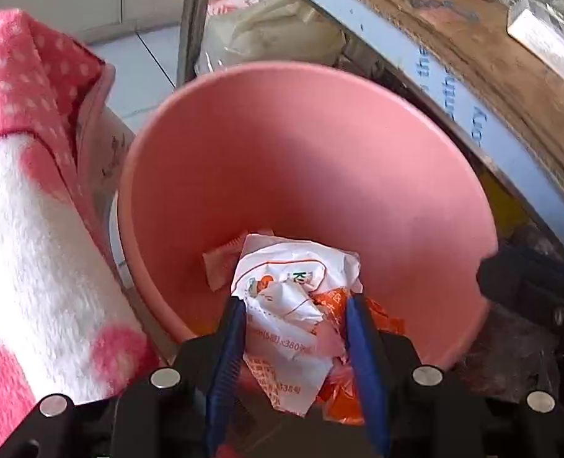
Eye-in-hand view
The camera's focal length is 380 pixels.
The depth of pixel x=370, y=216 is 13.3 inches.
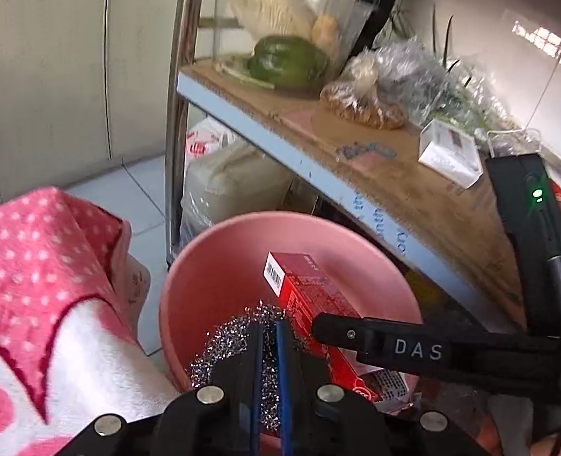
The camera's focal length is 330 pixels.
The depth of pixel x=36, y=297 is 6.7 inches.
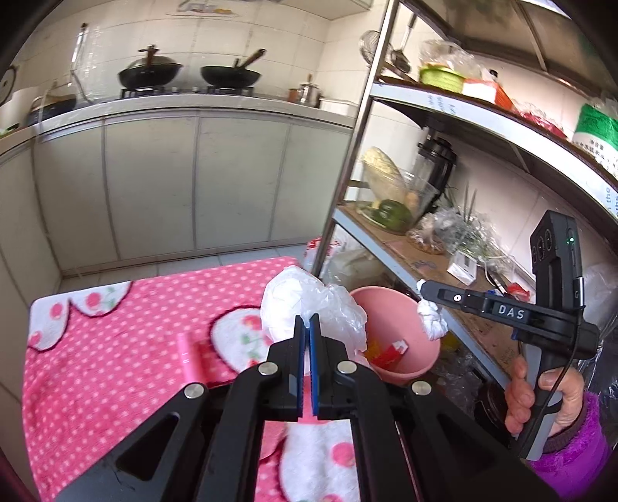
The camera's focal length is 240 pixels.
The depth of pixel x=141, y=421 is 6.7 inches.
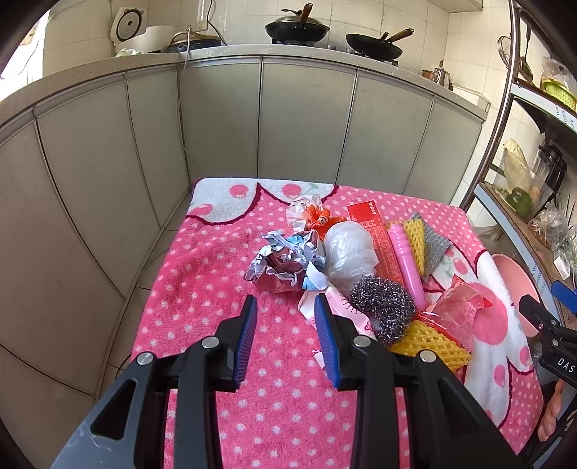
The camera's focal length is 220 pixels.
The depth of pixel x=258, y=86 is 29.7 inches.
